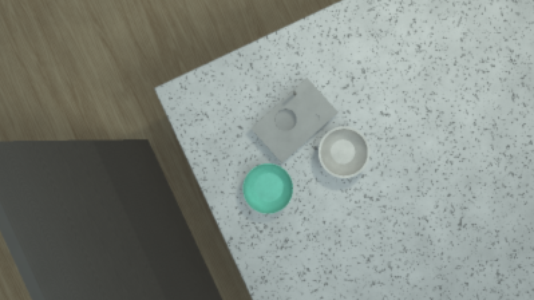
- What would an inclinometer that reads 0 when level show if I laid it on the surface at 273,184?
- 1 degree.
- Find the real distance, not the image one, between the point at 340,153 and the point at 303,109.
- 11.9 centimetres.
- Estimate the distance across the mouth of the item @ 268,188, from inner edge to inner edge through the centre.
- 9.9 centimetres.
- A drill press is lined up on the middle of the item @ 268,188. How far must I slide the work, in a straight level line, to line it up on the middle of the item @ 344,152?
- 16.7 centimetres.
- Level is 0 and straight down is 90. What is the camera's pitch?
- 86 degrees.
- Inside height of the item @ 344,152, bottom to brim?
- 4.2 centimetres.
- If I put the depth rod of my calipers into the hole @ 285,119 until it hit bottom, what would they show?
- 1.6 centimetres.
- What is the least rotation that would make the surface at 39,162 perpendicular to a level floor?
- 0 degrees.
